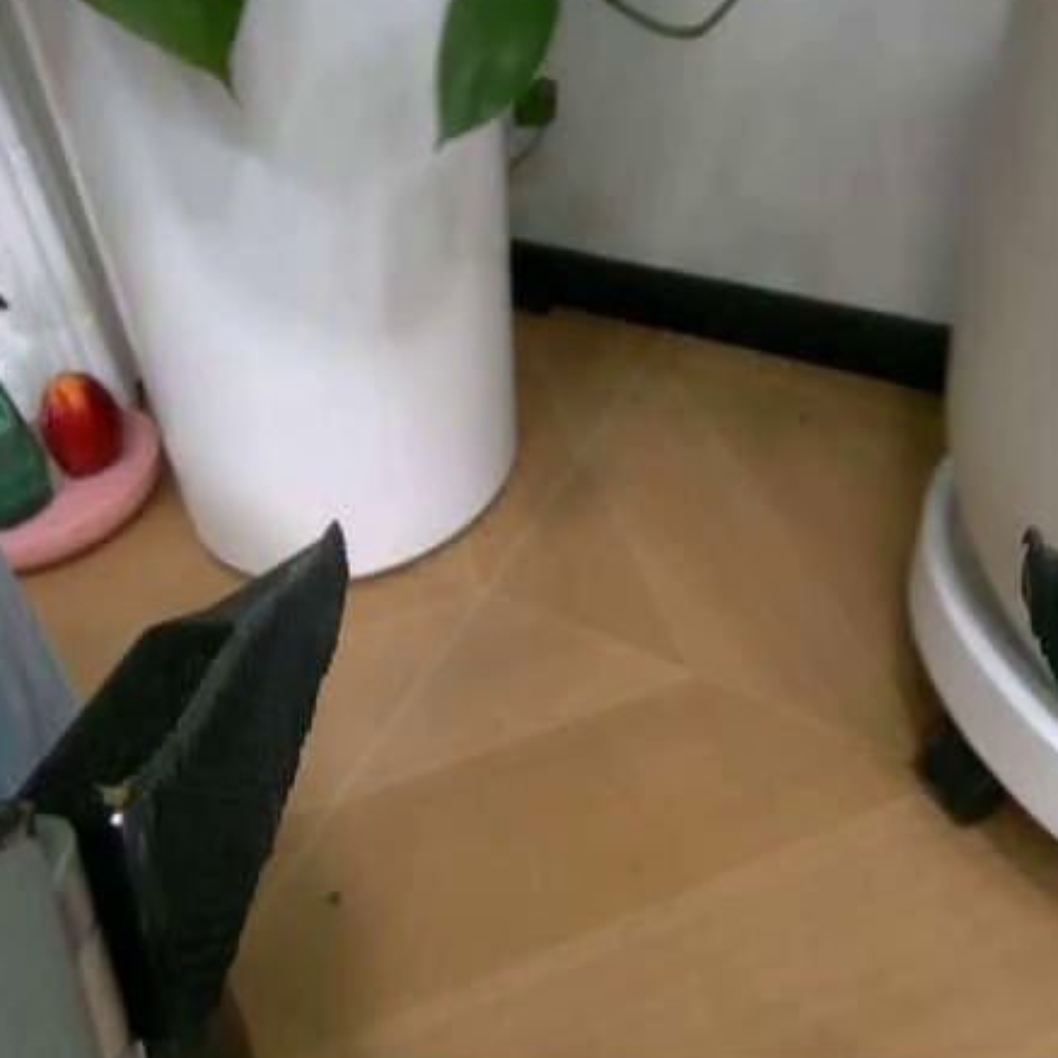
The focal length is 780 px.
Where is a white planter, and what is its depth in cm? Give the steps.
Location: (307, 266)
Opposite edges: (116, 295), (500, 163)
Size in pixels = √((500 − 116)² + (295 − 163)²) = 406 px
Real size ≈ 32.9 cm
Depth = focal length × real size / size in pixels = 780 × 32.9 / 406 = 63.2 cm
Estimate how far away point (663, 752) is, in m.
0.597
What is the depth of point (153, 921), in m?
0.072
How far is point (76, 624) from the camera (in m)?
0.701
